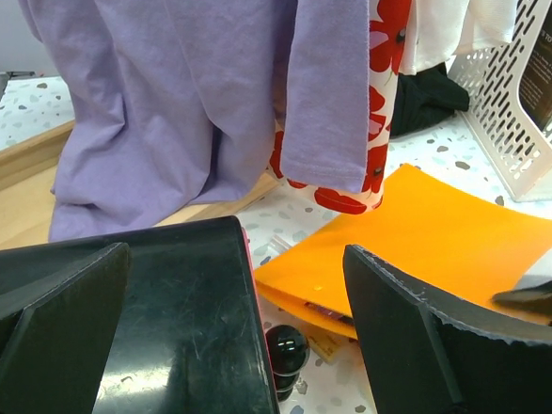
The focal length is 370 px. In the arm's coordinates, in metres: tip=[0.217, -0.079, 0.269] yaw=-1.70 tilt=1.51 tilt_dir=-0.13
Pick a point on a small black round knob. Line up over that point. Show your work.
Small black round knob: pixel (286, 349)
Spot straight below the gripper: (241, 318)
Error right in the picture ~ 0.027 m
Error up in the picture ~ -0.010 m
Picture right, in the arm's axes = (cos(yaw), sin(yaw)) = (cos(-1.70), sin(-1.70)) = (-0.129, -0.992)
Picture up, in the arm's axes = (-sin(yaw), cos(yaw)) = (0.992, -0.129)
Move = error right * picture right + error up * picture up = 0.027 * (-0.129, -0.992) + (-0.010) * (0.992, -0.129) = (-0.013, -0.025) m
Goal = tip + move = (0.217, -0.079) + (-0.013, -0.025) = (0.204, -0.104) m
Distance to move = sqrt((-0.013)**2 + (-0.025)**2) = 0.028 m
Lined up before the move (within 0.02 m)? 0.028 >= 0.02, so no
